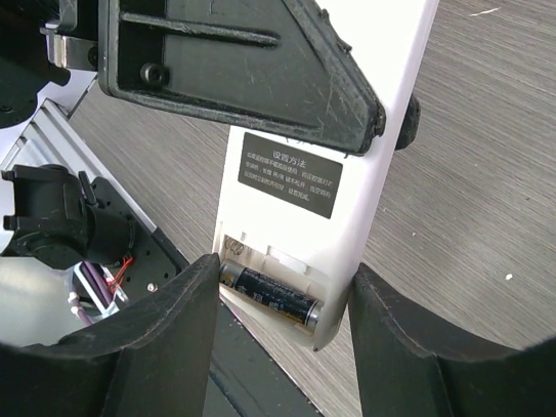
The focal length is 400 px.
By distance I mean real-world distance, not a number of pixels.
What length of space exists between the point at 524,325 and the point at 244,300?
254mm

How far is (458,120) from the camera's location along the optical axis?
347 millimetres

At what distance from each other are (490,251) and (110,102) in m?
0.514

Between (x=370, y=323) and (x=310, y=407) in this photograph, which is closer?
(x=370, y=323)

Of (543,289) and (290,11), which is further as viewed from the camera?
(543,289)

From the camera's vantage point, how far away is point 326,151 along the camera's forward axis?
0.113 meters

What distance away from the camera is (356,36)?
10.1 centimetres

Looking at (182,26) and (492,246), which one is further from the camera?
(492,246)

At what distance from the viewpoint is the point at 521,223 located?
30.6 cm

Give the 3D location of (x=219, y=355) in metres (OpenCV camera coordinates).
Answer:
(-0.059, 0.147, 0.400)

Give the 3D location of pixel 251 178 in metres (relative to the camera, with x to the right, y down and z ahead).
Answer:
(-0.009, -0.010, 0.131)

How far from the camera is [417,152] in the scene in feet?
1.172

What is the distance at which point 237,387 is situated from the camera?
383mm

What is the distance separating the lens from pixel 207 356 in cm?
11.9

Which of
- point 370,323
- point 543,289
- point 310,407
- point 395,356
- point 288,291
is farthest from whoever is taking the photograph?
point 310,407

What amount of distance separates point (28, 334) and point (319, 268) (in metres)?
0.564

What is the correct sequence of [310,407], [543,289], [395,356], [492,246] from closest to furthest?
[395,356], [543,289], [492,246], [310,407]

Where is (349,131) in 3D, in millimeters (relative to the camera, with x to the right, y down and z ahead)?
(17, -19, 98)

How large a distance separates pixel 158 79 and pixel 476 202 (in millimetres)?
285

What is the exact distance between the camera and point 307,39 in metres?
0.099

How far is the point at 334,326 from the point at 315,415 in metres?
0.257

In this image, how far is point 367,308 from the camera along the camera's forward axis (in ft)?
0.341

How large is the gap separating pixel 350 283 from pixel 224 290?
4.6 cm
